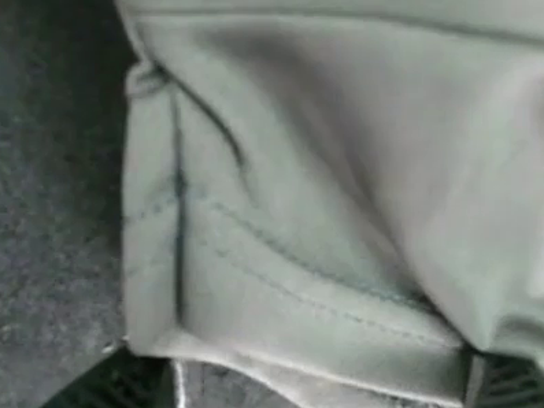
(1) What distance separates the spot at pixel column 377, row 244 from the camera in inches? Answer in a sentence.
Solution: Measured from the camera, the spot at pixel column 377, row 244 is 4.5 inches away.
(2) What distance separates the shirt seen at column 336, row 225 from the camera in inches? Answer in a sentence.
Solution: Measured from the camera, the shirt seen at column 336, row 225 is 4.4 inches away.
(3) What distance separates the spot at pixel column 311, row 308 from the camera in inches? Answer in a sentence.
Solution: Measured from the camera, the spot at pixel column 311, row 308 is 4.5 inches away.
(4) What distance separates the spot at pixel column 514, row 362 from the camera in inches? Answer in a sentence.
Solution: Measured from the camera, the spot at pixel column 514, row 362 is 4.4 inches away.
(5) What distance separates the spot at pixel column 526, row 248 from the camera in inches? Answer in a sentence.
Solution: Measured from the camera, the spot at pixel column 526, row 248 is 4.3 inches away.
(6) What distance separates the spot at pixel column 520, row 267 from the camera in inches? Answer in a sentence.
Solution: Measured from the camera, the spot at pixel column 520, row 267 is 4.4 inches away.
(7) If I drew a straight line from the spot at pixel column 526, row 248 to the shirt seen at column 336, row 225, how long would it be in inches? Reply in plain English.
Solution: Straight-line distance, the spot at pixel column 526, row 248 to the shirt seen at column 336, row 225: 1.3 inches.
